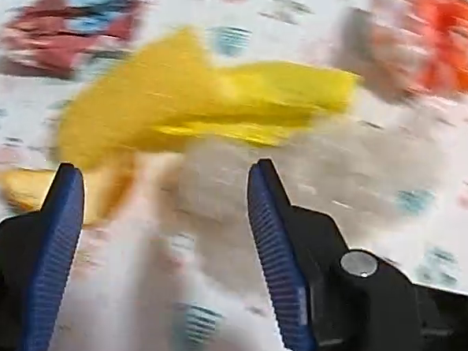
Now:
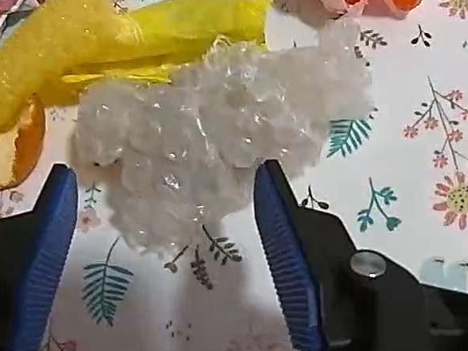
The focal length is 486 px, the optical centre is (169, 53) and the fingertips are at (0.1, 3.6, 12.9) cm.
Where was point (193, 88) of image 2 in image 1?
[296, 155]
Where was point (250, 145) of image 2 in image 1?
[342, 208]
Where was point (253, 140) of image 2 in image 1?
[349, 206]
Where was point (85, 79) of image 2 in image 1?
[182, 132]
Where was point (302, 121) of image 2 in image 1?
[388, 191]
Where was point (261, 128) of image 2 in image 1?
[353, 195]
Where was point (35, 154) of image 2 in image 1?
[126, 198]
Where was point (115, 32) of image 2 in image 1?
[212, 90]
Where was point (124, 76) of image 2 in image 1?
[223, 135]
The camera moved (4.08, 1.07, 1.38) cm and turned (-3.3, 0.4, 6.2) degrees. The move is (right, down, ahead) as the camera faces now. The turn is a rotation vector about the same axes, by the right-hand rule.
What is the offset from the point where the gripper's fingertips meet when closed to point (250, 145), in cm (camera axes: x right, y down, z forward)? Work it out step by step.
Match in image 1: (342, 208)
Lens distortion: too large to triangulate
Estimated depth ≈ 14.4 cm
Right of the camera = (x − centre x) × depth ÷ focal length = (250 − 169) × 14.4 ÷ 486 = 2.4 cm
Down from the camera = (y − centre y) × depth ÷ focal length = (145 − 53) × 14.4 ÷ 486 = 2.7 cm
From the fingertips = (right, down, depth) − fingertips = (2.4, 2.7, 14.4) − (0.1, 3.6, 12.9) = (2.3, -0.9, 1.5) cm
Between the fingers? no
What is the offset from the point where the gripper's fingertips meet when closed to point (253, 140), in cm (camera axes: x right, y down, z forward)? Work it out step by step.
Match in image 1: (349, 206)
Lens distortion: too large to triangulate
Estimated depth ≈ 14.4 cm
Right of the camera = (x − centre x) × depth ÷ focal length = (253 − 169) × 14.4 ÷ 486 = 2.5 cm
Down from the camera = (y − centre y) × depth ÷ focal length = (140 − 53) × 14.4 ÷ 486 = 2.6 cm
From the fingertips = (right, down, depth) − fingertips = (2.5, 2.6, 14.4) − (0.1, 3.6, 12.9) = (2.4, -1.0, 1.5) cm
Between the fingers? no
